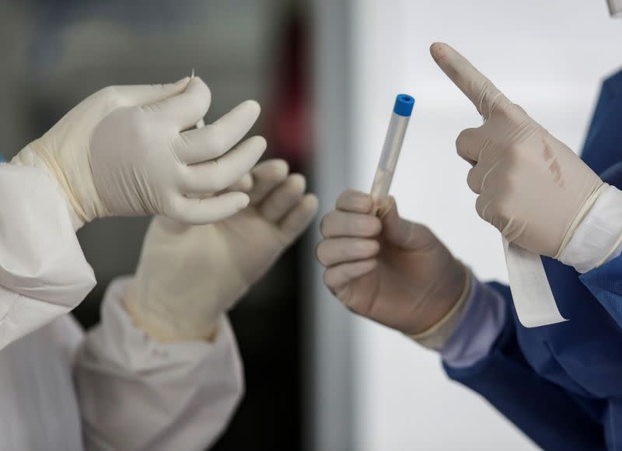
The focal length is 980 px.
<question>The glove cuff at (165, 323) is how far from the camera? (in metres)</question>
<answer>around 0.862 m</answer>
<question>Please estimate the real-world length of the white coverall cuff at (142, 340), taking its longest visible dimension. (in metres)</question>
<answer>around 0.129 m</answer>
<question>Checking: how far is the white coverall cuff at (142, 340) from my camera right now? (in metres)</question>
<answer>around 0.855 m</answer>
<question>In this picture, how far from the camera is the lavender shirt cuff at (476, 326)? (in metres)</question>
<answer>around 0.832 m</answer>
